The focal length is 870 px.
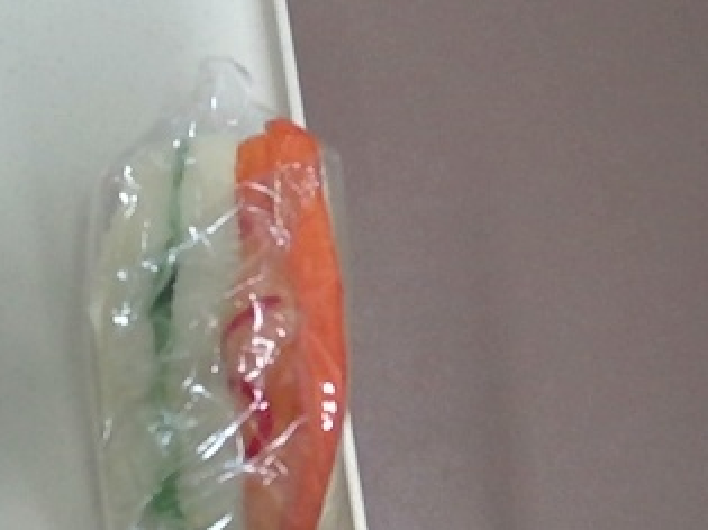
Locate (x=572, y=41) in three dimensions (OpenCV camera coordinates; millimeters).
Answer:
(63, -65, 260)

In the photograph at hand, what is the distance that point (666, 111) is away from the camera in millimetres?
264

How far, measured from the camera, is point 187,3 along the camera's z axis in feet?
0.769

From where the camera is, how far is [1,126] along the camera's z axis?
0.221 metres

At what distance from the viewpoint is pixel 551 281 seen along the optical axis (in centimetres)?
25.1

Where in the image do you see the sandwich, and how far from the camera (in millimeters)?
(223, 398), 138 millimeters

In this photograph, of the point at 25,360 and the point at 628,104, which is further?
the point at 628,104

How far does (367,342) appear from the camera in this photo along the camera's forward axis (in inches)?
9.38

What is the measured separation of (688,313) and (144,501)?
7.18 inches

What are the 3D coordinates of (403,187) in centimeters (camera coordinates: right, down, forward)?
(1.3, -2.1, 24.5)

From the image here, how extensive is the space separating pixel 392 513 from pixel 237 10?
14.4cm

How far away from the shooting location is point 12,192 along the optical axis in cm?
22.0

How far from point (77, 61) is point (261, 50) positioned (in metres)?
0.050

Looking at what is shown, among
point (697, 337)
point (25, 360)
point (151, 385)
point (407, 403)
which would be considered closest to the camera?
point (151, 385)

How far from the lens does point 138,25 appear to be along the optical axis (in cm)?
23.1

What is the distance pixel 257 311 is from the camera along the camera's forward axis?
145 mm

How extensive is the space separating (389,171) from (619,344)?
8.2cm

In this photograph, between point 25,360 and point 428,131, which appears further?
point 428,131
